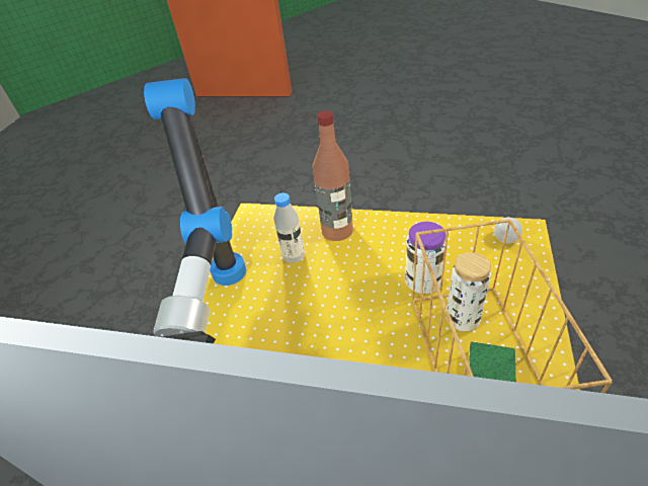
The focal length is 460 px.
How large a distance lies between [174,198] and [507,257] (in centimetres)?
178.4

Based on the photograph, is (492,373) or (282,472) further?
(492,373)

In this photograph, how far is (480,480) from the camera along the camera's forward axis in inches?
12.51

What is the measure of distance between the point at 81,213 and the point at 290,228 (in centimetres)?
178.1

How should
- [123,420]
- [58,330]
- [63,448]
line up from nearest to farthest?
[58,330] < [123,420] < [63,448]

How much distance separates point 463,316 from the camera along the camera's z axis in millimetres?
815

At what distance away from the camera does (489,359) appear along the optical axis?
2.516ft

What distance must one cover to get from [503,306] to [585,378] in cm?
78.2

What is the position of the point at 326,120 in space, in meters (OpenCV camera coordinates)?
(0.005, -0.233, 0.872)

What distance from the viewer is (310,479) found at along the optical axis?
1.274 ft

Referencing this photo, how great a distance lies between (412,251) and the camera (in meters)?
0.852

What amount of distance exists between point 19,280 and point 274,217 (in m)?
1.618

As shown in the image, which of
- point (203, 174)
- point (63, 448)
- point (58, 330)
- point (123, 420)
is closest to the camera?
point (58, 330)

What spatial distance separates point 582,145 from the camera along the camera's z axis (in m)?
2.295

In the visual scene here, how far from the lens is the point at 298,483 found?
0.402 meters

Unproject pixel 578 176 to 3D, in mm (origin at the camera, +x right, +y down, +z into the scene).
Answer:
(1182, -308, 2121)

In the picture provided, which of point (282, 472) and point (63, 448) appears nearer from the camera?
point (282, 472)

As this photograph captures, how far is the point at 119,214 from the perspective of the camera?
7.435ft

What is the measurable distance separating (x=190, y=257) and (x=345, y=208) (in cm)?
41.1

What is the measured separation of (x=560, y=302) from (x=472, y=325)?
0.668 feet

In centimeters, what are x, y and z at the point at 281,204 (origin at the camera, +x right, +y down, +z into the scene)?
(-8.5, -7.8, 91.9)

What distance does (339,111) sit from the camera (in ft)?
9.175
